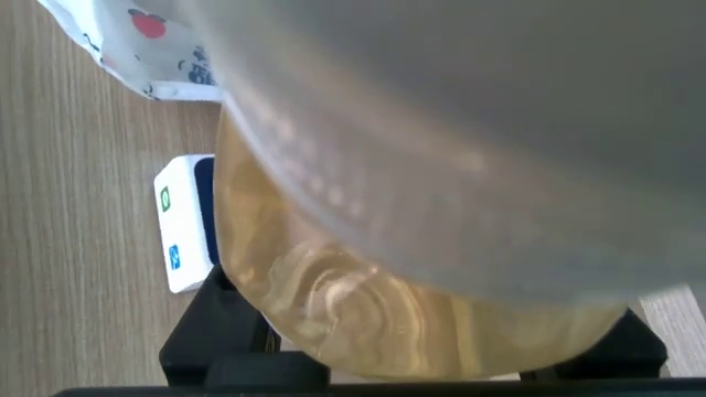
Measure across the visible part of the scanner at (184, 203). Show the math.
Real size ≈ 9.7 cm
Endpoints: (182, 156), (188, 290)
Apparent size = √((188 − 182)² + (290 − 156)²) = 134 px
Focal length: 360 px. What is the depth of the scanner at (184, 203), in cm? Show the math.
Depth = focal length × real size / apparent size = 360 × 9.7 / 134 = 26.1 cm
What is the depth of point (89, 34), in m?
0.248
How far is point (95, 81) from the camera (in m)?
0.294
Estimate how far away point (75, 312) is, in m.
0.239
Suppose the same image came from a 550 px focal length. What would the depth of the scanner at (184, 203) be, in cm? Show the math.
Depth = focal length × real size / apparent size = 550 × 9.7 / 134 = 39.8 cm
